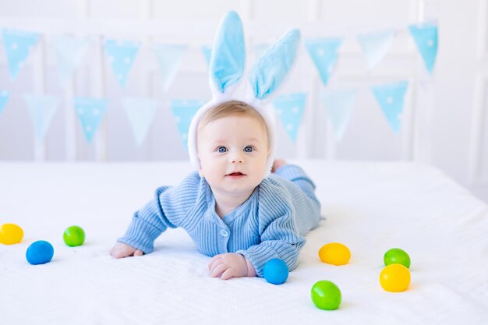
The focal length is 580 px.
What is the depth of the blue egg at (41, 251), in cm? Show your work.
Edges: (25, 252), (54, 252)
Actual size ≈ 5.0 cm
Size in the image = 54 − 25 = 29 px
Distance from the camera = focal length × actual size / size in the image = 580 × 5.0 / 29 = 100.0 cm
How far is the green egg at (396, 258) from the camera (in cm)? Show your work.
Edges: (383, 258), (410, 258)
Actual size ≈ 4.8 cm
Size in the image = 410 − 383 = 27 px
Distance from the camera = focal length × actual size / size in the image = 580 × 4.8 / 27 = 103.1 cm
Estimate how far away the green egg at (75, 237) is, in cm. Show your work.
Edges: (62, 236), (85, 236)
Actual size ≈ 4.5 cm
Size in the image = 85 − 62 = 23 px
Distance from the camera = focal length × actual size / size in the image = 580 × 4.5 / 23 = 113.5 cm
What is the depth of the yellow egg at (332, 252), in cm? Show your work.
Edges: (318, 254), (351, 254)
Actual size ≈ 6.0 cm
Size in the image = 351 − 318 = 33 px
Distance from the camera = focal length × actual size / size in the image = 580 × 6.0 / 33 = 105.5 cm
